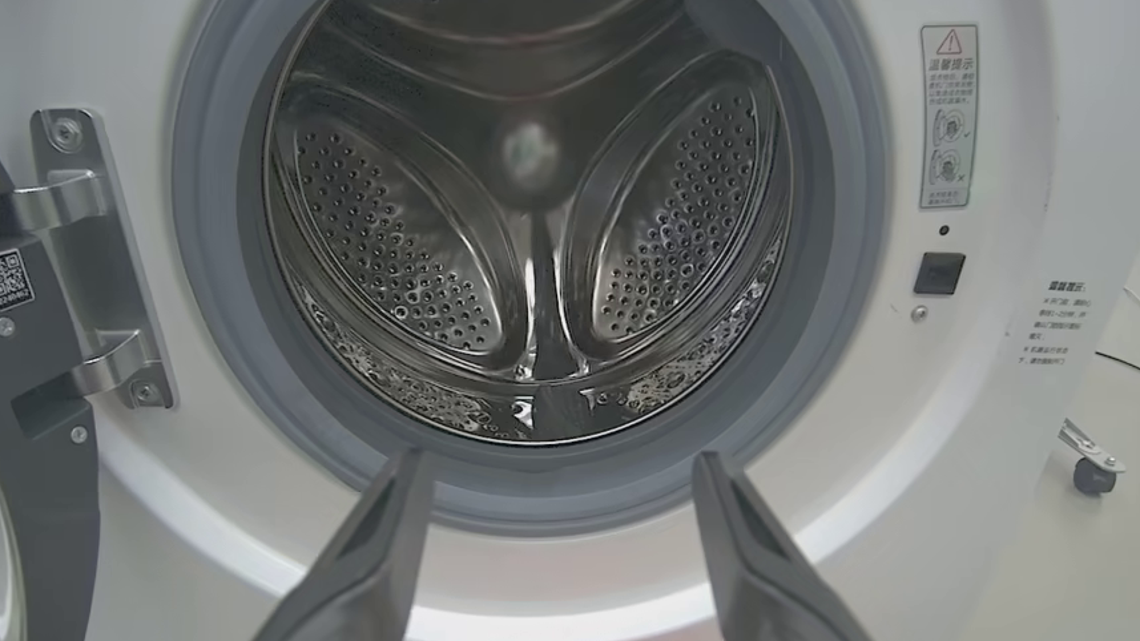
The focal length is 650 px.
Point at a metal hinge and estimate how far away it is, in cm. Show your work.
Pixel: (68, 210)
Edge pixels: (41, 110), (117, 395)
Apparent size = √((117 − 41)² + (395 − 110)²) = 295 px
Real size ≈ 11.9 cm
Depth = focal length × real size / apparent size = 650 × 11.9 / 295 = 26.2 cm
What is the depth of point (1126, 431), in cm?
107.0
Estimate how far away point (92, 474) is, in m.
0.27
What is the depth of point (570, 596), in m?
0.38
